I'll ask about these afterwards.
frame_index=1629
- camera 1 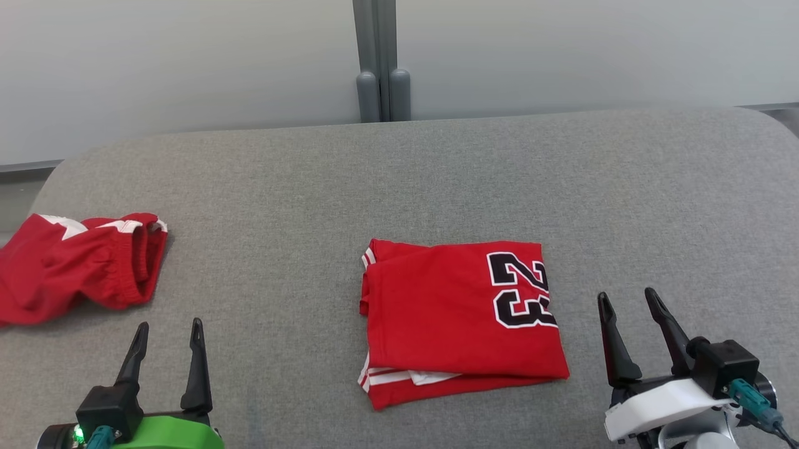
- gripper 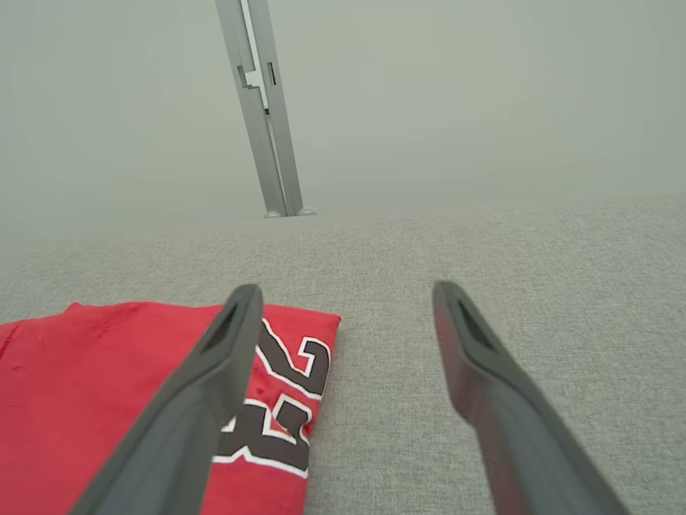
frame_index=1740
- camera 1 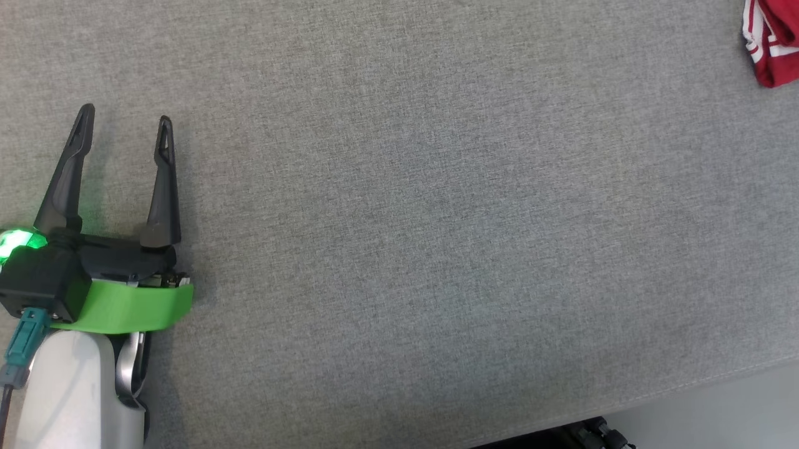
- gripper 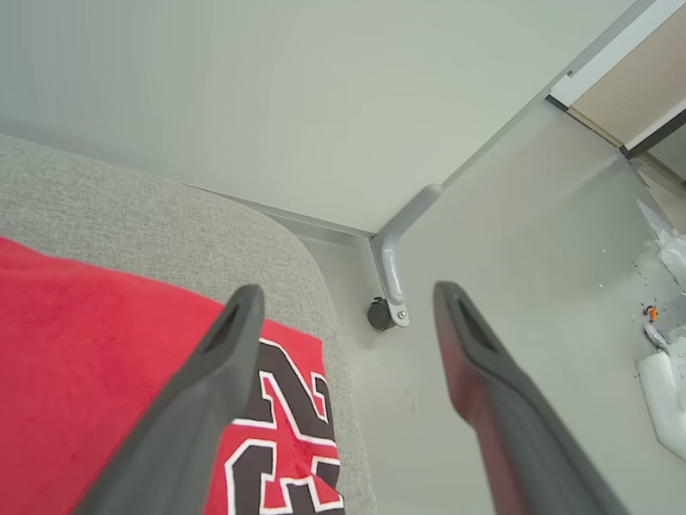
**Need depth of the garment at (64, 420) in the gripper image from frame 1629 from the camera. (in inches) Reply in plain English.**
I'd estimate 8.5in.

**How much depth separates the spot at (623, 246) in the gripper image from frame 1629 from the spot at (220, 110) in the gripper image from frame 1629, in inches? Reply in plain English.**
My estimate is 15.5in.

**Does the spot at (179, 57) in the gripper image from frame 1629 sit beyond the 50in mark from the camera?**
No

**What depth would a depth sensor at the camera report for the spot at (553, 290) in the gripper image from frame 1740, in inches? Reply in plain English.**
Roughly 61.7in from the viewpoint.

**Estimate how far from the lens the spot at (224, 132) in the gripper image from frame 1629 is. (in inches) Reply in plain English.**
Roughly 29.9in.

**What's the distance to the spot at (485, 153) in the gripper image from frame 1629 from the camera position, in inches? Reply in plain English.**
29.2in.

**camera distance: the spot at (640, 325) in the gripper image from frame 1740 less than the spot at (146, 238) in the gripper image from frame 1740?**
No

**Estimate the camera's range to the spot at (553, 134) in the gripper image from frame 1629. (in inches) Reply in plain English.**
It's roughly 28.2in from the lens.

